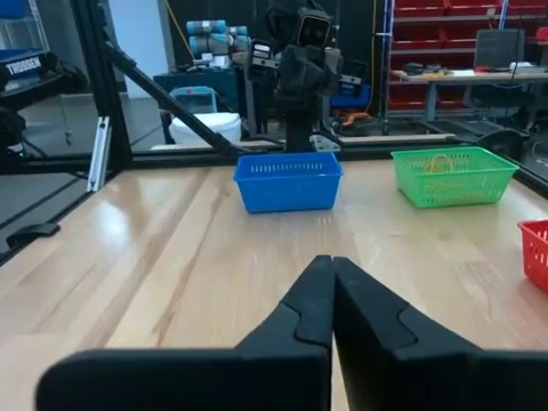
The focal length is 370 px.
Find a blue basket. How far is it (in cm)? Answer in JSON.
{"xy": [287, 182], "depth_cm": 52.0}
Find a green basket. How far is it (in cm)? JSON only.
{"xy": [461, 176], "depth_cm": 50.1}
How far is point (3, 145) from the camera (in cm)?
72.0
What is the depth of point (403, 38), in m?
3.507
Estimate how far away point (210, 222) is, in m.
0.518
